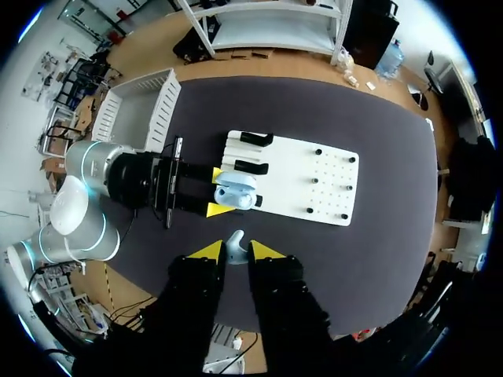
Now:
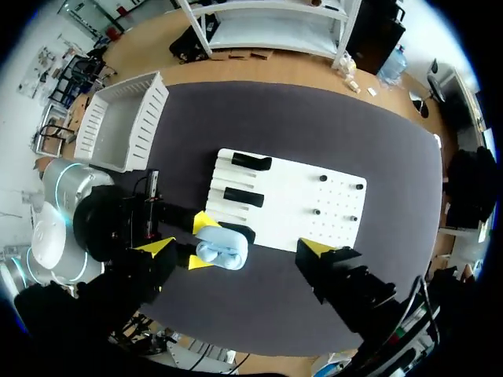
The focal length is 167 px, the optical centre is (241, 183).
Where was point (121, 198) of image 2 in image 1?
[151, 156]
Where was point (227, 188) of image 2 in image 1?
[237, 161]
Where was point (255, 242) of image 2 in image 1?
[262, 207]
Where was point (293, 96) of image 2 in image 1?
[290, 87]
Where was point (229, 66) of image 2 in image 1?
[232, 64]
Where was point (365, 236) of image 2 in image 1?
[363, 205]
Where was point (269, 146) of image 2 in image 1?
[273, 128]
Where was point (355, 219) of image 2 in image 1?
[351, 188]
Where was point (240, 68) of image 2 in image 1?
[243, 66]
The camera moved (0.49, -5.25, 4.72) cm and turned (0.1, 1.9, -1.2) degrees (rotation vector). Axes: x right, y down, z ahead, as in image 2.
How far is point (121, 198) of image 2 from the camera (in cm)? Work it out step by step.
Match in image 1: (151, 156)
Lens distortion: too large to triangulate
Depth by eye: about 14.8 cm
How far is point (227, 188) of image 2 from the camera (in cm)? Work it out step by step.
Match in image 1: (237, 161)
Lens distortion: small
Without the rotation = (237, 161) rotated by (-0.1, -1.9, 1.2) degrees = (232, 161)
Disparity in y = 161 - 188 = -27 px
Pixels from centre = 161 - 183 = -22 px
Depth = (focal length * move down - pixels from centre * move ahead) / disparity = (167 * (-5.25) - (-22) * 4.72) / (-27) = (-876.75 - (-103.84)) / (-27) = -772.91 / (-27) = 28.6 cm
